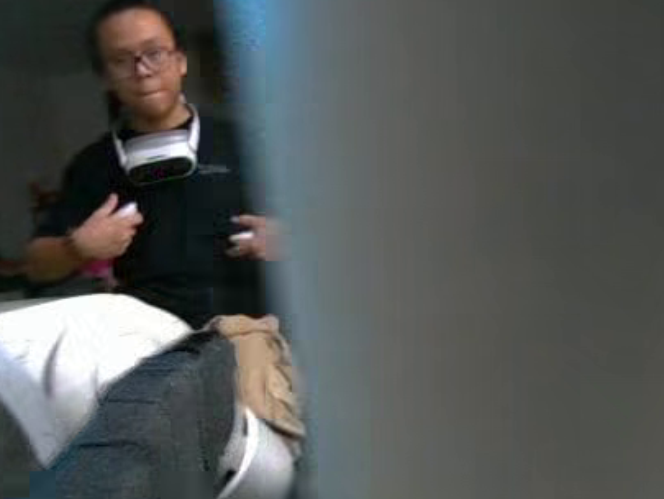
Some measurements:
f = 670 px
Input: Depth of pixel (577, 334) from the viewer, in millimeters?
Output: 47 mm.
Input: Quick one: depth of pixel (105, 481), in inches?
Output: 3 in.
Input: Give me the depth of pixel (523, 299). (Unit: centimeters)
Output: 5 cm.
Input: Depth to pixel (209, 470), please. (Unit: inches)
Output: 3 in.
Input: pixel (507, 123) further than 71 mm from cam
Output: No.
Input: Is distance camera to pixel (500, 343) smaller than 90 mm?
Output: Yes.
